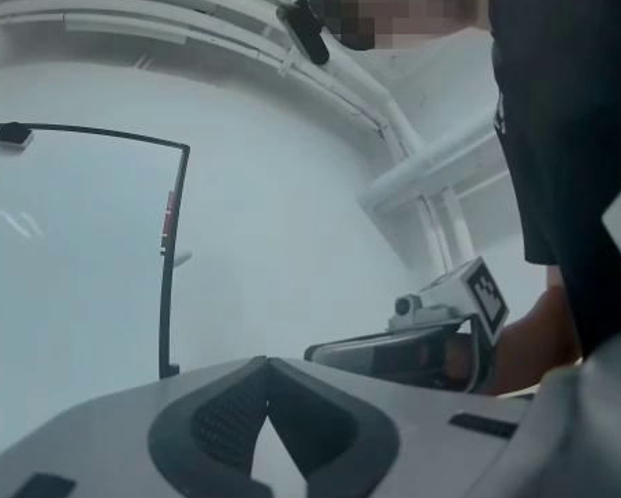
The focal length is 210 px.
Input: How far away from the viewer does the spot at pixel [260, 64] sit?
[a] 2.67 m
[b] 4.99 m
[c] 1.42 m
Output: c
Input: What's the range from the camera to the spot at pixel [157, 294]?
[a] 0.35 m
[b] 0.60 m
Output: a
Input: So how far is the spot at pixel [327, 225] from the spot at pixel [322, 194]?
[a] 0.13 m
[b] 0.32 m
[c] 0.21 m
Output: c
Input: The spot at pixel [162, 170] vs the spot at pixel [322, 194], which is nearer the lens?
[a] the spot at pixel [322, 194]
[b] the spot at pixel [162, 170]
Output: b
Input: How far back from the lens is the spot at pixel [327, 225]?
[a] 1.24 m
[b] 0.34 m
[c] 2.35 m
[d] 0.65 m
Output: a
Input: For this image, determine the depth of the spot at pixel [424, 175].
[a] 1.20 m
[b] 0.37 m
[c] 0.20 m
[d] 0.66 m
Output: a
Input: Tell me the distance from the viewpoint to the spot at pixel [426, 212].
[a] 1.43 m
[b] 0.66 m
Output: a
